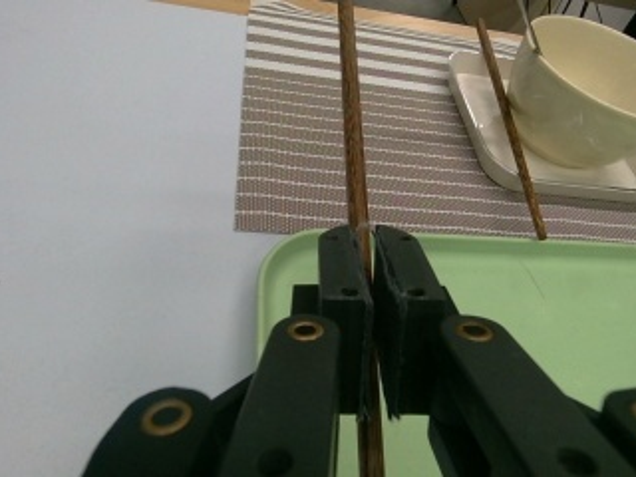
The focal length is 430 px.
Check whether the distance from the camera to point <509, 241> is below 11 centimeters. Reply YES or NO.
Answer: NO
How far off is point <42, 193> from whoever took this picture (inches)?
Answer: Its depth is about 8.5 inches.
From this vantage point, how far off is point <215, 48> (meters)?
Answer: 0.321 meters or so.
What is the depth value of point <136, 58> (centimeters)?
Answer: Close to 29.5 centimeters.
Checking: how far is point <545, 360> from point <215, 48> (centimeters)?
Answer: 29.8 centimeters
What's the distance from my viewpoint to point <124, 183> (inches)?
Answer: About 9.0 inches from the camera.
